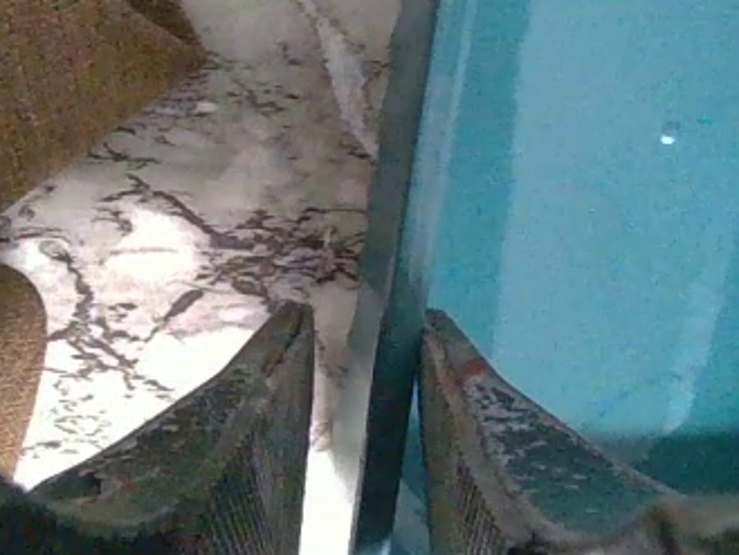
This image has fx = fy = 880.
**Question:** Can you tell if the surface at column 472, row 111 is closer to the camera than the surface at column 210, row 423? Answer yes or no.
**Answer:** No

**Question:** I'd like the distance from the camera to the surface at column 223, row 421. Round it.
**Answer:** About 0.10 metres

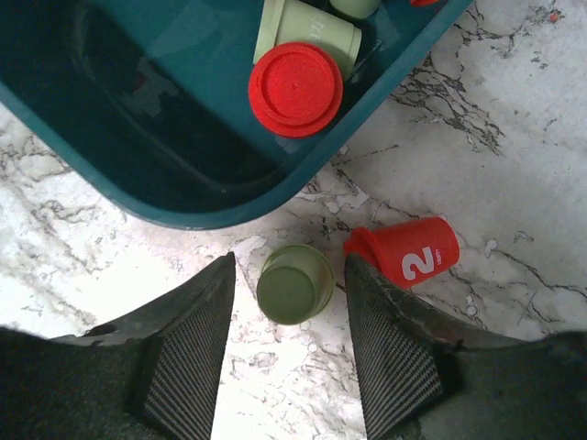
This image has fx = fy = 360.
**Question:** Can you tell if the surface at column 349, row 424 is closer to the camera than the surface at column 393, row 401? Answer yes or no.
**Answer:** No

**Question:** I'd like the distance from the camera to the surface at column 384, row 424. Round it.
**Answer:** About 0.09 metres

